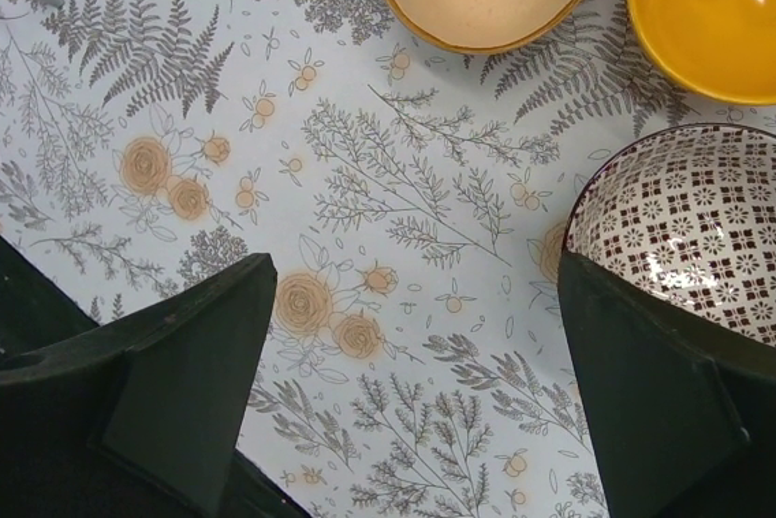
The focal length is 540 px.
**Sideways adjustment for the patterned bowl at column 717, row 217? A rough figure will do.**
right by 15 centimetres

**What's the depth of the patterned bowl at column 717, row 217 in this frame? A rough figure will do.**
26 centimetres

